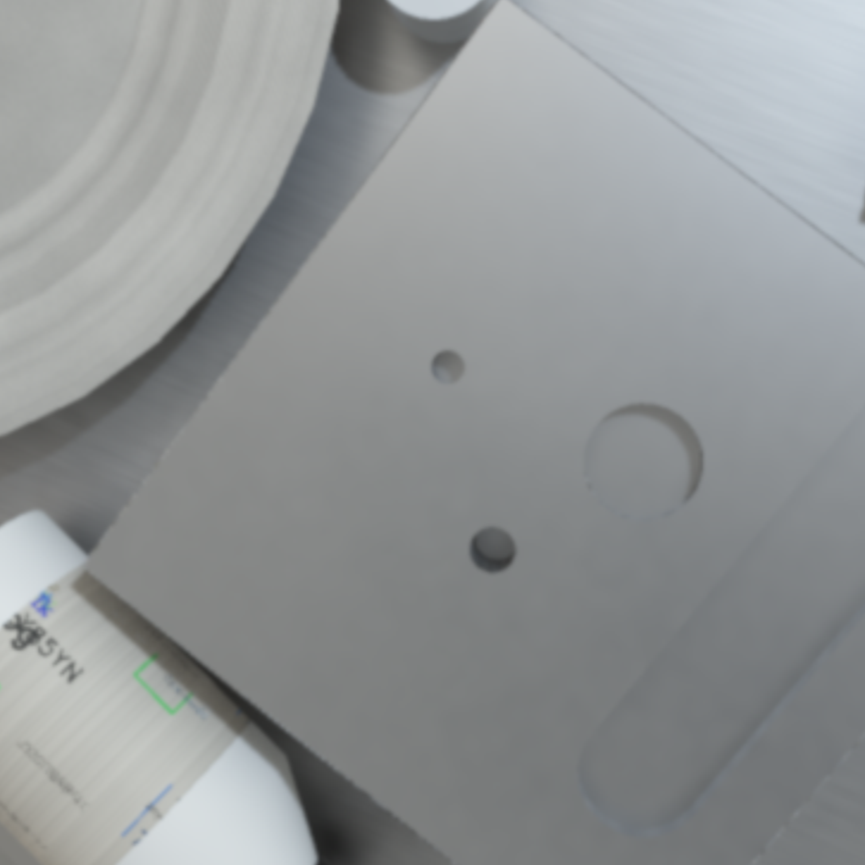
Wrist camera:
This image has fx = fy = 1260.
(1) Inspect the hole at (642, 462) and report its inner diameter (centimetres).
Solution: ~2.1 cm.
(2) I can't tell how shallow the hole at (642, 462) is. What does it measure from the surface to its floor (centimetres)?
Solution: ~0.4 cm.
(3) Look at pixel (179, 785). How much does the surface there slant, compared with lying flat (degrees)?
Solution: ~38 degrees.
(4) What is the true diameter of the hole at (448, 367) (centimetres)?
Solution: ~0.6 cm.
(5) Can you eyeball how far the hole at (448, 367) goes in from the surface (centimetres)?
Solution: ~0.5 cm.
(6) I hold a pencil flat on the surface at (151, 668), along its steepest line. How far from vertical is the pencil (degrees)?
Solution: ~19 degrees.
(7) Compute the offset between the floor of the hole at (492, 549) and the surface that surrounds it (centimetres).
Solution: ~1.3 cm.
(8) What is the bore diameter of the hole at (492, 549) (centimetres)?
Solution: ~0.8 cm.
